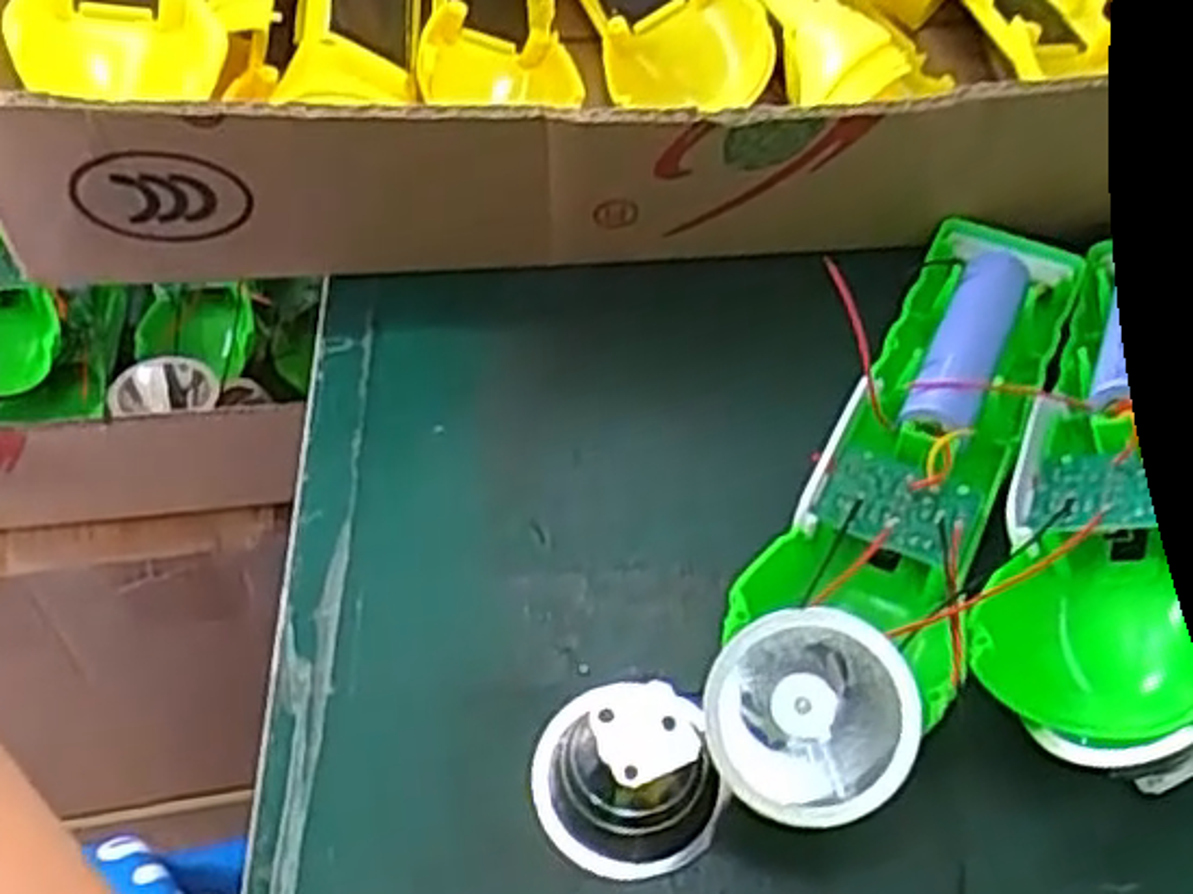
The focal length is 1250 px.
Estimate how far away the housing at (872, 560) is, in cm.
31.2
